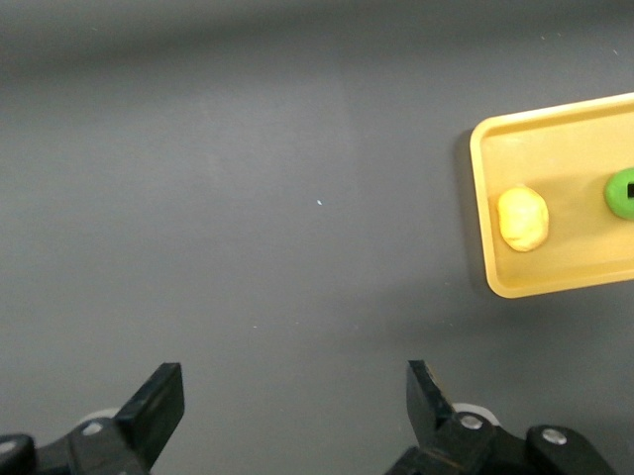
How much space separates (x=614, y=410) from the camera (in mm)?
605

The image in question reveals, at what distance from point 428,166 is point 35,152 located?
60.4 centimetres

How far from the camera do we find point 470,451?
0.302 feet

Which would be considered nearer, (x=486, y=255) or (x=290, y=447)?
(x=486, y=255)

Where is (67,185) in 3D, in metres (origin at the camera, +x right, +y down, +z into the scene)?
(-0.393, -0.088, 0.593)

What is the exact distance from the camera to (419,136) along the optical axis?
0.570 metres

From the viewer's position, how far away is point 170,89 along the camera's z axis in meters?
0.573

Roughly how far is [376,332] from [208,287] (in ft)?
0.899

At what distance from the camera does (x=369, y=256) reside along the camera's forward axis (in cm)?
59.1

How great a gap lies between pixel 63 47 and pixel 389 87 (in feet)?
1.613

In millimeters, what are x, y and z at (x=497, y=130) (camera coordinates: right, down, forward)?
(255, -161, 548)

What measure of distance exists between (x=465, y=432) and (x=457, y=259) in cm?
51.8

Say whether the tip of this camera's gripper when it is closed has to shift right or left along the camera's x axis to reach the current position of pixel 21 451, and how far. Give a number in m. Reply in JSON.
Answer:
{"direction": "left", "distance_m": 0.064}

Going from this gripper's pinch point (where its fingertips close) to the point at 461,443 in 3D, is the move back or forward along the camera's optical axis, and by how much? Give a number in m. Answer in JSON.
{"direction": "back", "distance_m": 0.069}

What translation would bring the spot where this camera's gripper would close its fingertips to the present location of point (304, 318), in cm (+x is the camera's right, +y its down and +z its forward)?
(-1.4, 5.8, 44.0)

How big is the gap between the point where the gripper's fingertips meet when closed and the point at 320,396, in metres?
0.491

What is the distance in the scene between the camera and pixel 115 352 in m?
0.620

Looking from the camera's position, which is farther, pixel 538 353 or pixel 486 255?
pixel 538 353

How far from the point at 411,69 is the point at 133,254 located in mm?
510

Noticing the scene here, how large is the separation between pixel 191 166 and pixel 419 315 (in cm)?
41.9

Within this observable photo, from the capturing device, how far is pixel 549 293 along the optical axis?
1.934 feet

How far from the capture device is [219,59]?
1.860 ft

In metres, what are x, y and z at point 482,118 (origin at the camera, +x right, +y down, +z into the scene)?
(0.241, -0.183, 0.564)

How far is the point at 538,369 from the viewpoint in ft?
1.976

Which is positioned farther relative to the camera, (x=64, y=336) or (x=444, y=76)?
(x=64, y=336)
